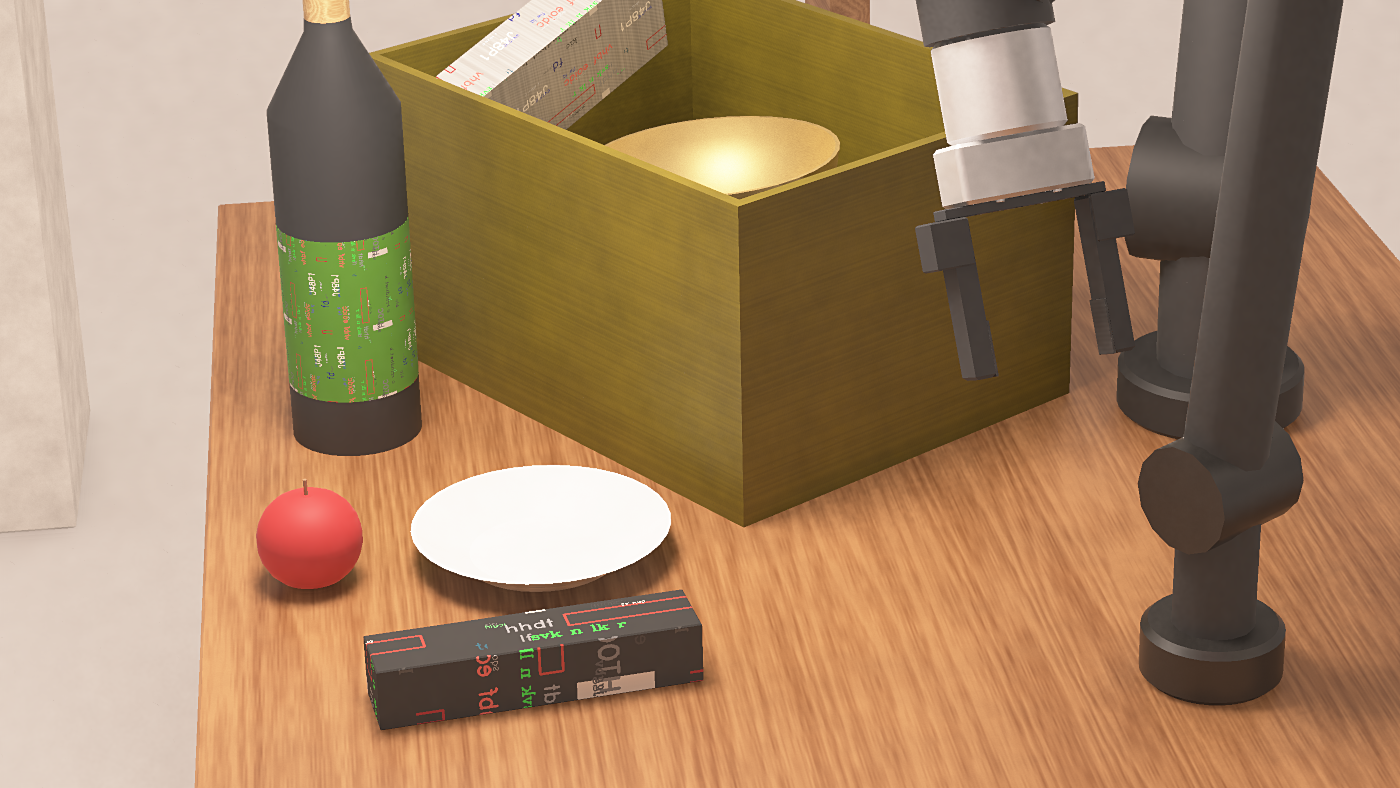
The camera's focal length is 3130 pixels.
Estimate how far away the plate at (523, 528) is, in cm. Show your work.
Physical size ≈ 16.1 cm
Opposite edges: (411, 528), (668, 528)
Size in pixels = 668 - 411 = 257 px
Distance = focal length * physical size / size in pixels = 3130 * 16.1 / 257 = 196.1 cm
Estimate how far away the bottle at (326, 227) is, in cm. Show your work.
Physical size ≈ 8.7 cm
Opposite edges: (276, 232), (408, 221)
Size in pixels = sqrt((408 - 276)^2 + (232 - 221)^2) = 132 px
Distance = focal length * physical size / size in pixels = 3130 * 8.7 / 132 = 206.3 cm
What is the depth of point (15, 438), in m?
3.645
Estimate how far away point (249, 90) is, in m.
5.123
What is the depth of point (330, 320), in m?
2.064
